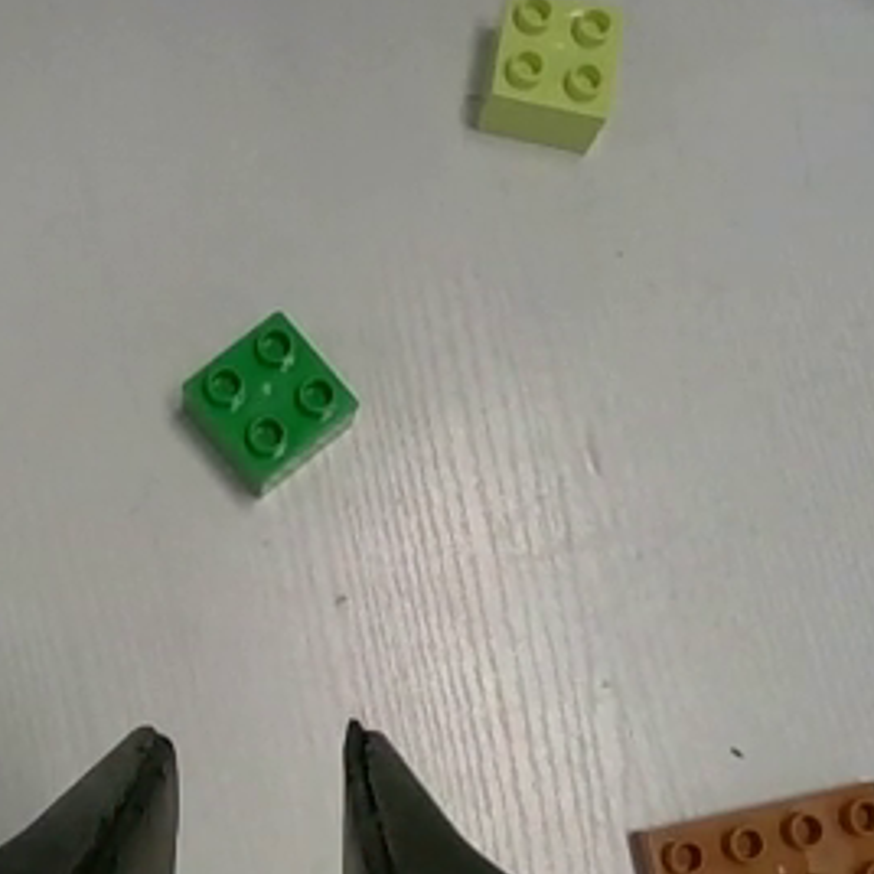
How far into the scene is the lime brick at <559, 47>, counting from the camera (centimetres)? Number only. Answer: 33.5
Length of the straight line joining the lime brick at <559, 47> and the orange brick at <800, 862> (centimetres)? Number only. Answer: 22.0
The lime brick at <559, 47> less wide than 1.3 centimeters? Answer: no
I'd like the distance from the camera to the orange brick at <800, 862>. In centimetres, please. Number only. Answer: 32.1
